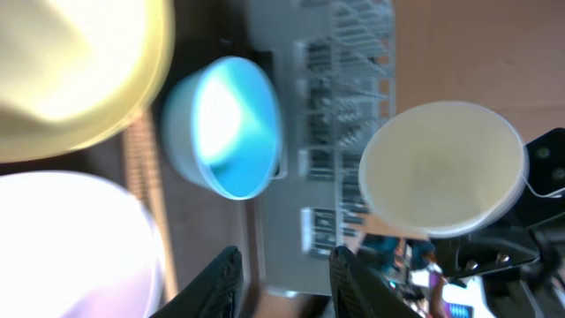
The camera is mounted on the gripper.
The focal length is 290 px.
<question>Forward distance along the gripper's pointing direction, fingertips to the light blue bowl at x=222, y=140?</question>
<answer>That'd be 7.7 in.</answer>
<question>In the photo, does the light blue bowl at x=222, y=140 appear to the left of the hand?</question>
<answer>Yes</answer>
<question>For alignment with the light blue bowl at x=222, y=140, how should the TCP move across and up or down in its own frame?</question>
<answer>The gripper should go 2.4 in left and 1.5 in down.</answer>
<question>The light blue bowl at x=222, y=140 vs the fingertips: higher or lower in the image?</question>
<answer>The light blue bowl at x=222, y=140 is higher in the image.</answer>
